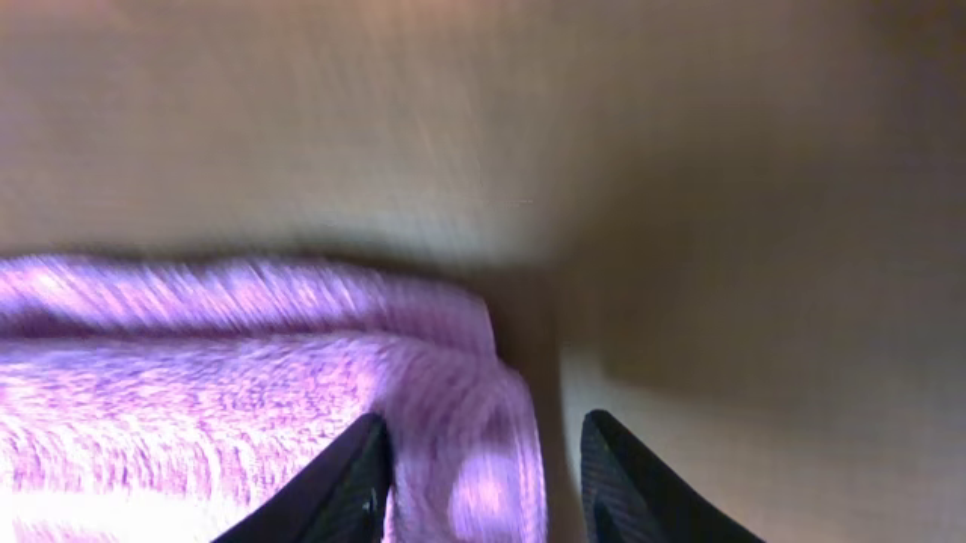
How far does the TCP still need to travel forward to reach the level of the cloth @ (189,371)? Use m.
0.028 metres.
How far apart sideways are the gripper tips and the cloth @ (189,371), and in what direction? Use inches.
2.8 inches left.
